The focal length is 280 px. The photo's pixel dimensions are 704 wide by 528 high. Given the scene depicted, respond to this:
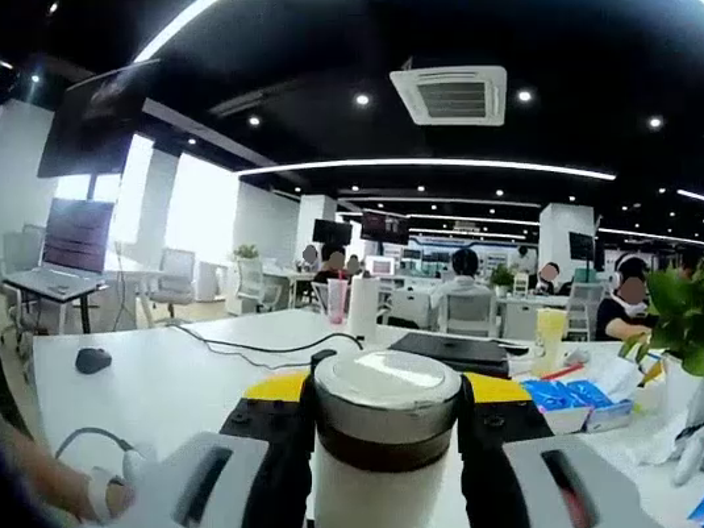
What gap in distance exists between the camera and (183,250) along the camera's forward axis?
9.413ft

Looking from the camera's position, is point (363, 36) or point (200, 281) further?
point (200, 281)

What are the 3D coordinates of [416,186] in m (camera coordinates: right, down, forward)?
(1.332, -1.627, 5.544)

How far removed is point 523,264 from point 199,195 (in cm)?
660.3

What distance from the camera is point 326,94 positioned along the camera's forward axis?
2.808 m

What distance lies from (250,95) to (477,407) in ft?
12.529

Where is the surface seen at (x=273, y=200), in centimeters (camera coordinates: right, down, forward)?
(-193.6, -150.6, 644.3)

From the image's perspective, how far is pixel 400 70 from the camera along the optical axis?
2038 millimetres

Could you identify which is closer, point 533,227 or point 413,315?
point 413,315

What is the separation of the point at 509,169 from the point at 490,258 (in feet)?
6.946

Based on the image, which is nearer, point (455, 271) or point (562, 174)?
point (455, 271)

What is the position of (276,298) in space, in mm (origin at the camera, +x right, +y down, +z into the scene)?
(-984, 448, 3530)

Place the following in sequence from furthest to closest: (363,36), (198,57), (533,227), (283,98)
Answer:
(533,227) > (283,98) > (198,57) > (363,36)

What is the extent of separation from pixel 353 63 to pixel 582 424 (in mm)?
2986

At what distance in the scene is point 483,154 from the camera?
3.576 m

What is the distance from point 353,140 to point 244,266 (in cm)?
242.9

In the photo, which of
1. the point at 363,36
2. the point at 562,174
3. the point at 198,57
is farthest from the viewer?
the point at 562,174

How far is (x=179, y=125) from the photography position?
3.296m

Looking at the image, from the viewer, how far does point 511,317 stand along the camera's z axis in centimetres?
220.5

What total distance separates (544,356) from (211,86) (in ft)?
12.924

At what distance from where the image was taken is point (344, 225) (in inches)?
162.92

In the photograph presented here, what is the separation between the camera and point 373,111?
3071 mm

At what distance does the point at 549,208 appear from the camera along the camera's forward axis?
4414 mm
